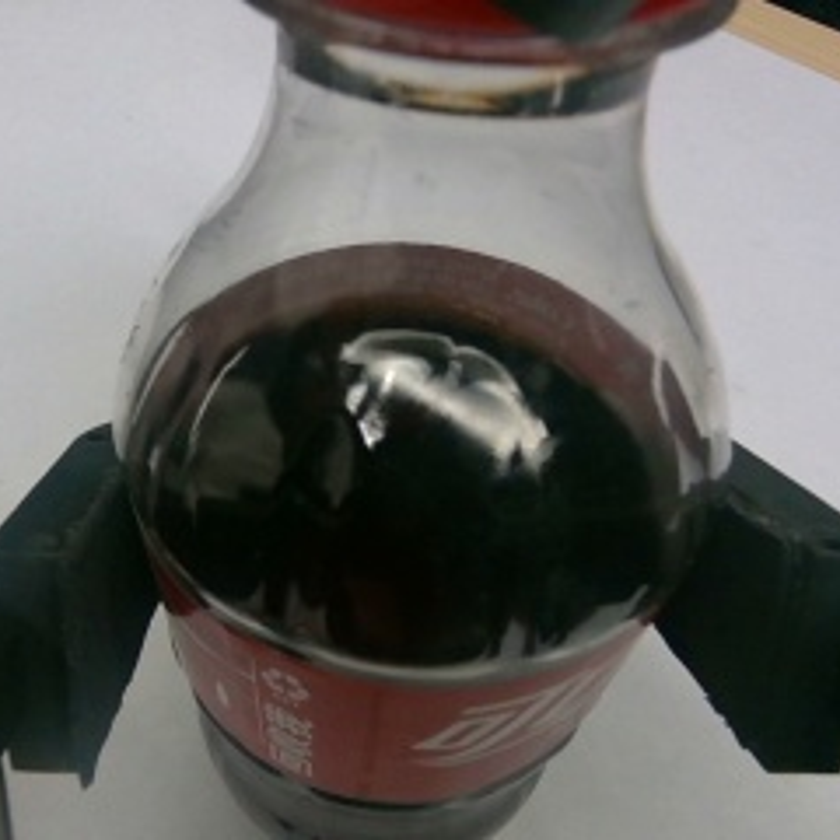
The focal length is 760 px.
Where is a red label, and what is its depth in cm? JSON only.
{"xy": [372, 740], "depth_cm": 8.0}
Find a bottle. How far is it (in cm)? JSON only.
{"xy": [421, 421], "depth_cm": 6.8}
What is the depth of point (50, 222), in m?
0.306
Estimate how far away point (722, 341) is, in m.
0.272
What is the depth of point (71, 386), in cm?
25.4
